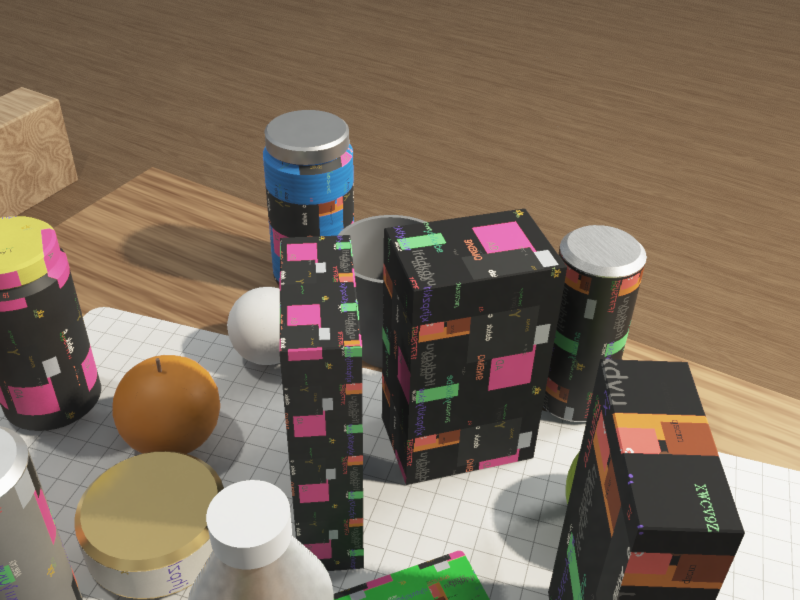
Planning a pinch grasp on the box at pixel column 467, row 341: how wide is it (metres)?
0.105
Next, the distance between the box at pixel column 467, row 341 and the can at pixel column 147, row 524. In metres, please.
0.207
